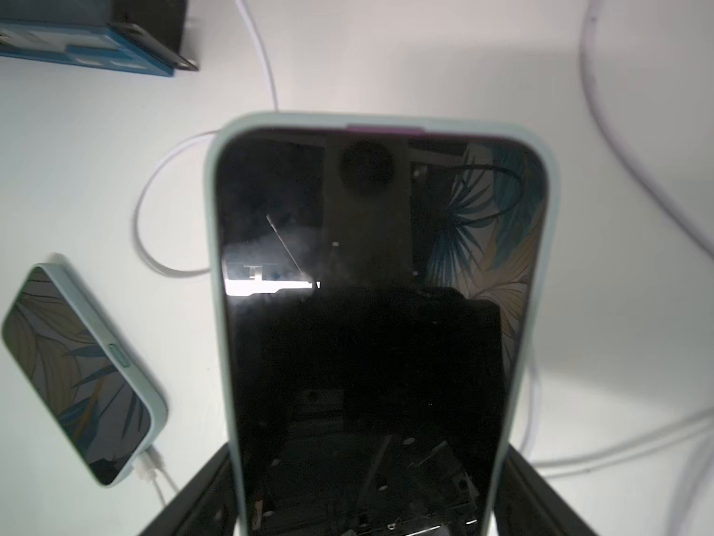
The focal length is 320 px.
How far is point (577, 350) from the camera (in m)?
0.149
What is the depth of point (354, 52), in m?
0.179
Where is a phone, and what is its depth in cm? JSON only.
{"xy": [104, 404], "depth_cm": 21.3}
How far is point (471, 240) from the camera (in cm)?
7.1
